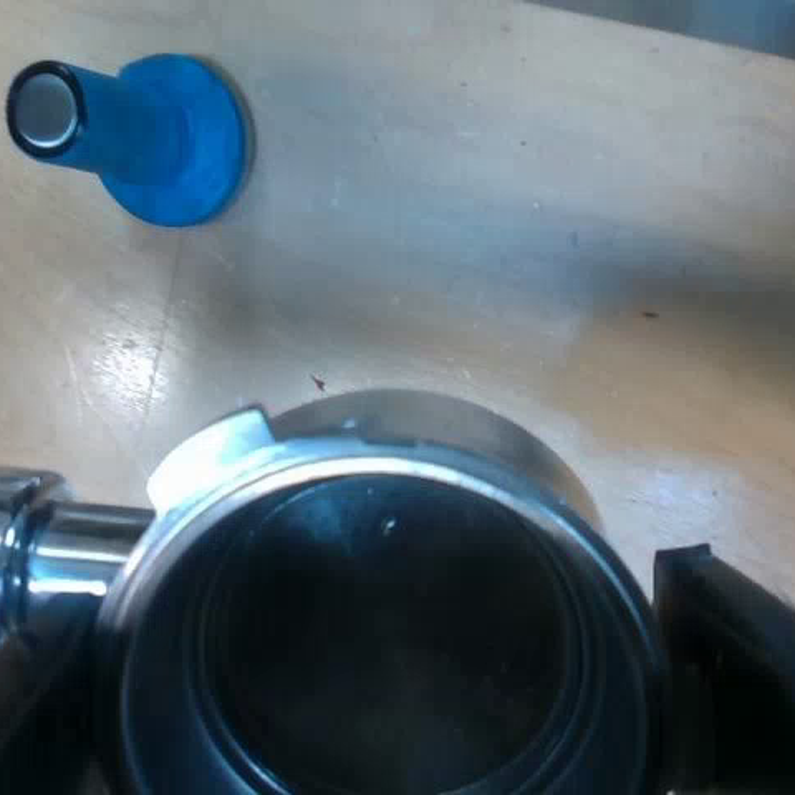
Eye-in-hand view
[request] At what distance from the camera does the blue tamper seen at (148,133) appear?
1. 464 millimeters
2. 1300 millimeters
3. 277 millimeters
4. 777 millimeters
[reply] 3.
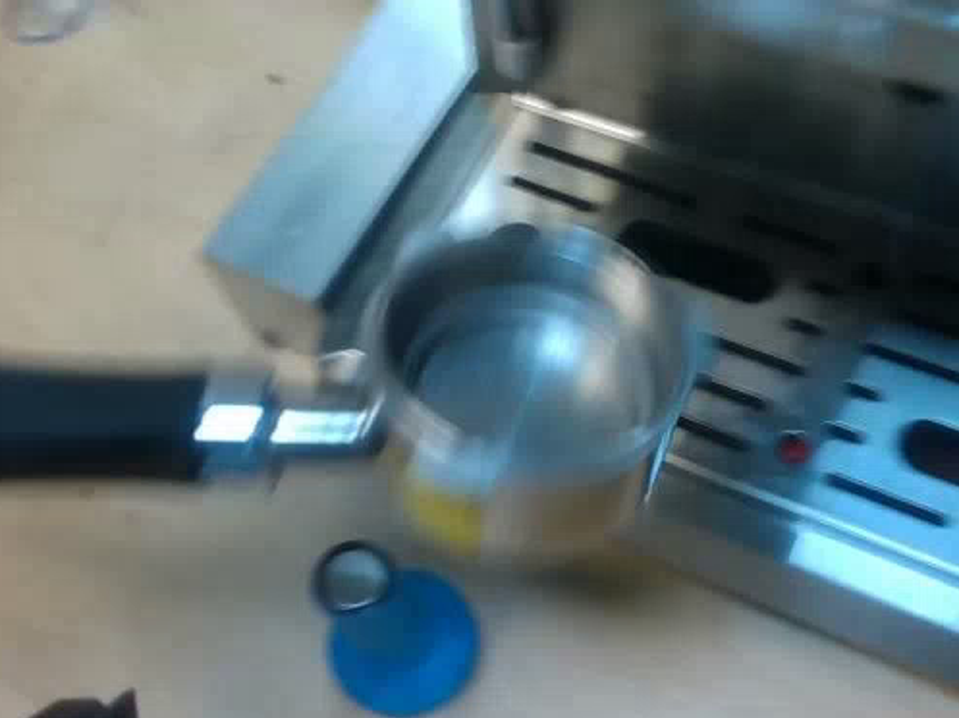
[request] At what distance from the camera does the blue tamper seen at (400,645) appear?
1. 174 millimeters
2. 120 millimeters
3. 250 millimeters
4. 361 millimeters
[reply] 4.
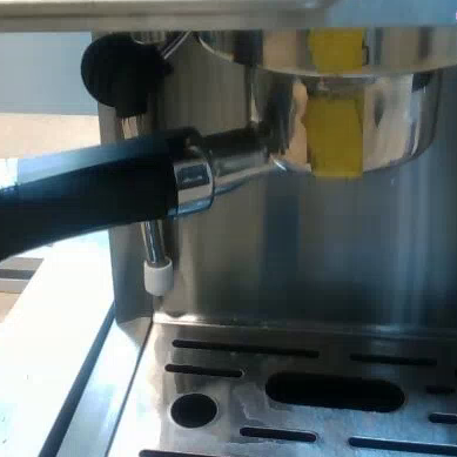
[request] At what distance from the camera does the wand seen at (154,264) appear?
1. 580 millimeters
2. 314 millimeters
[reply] 2.
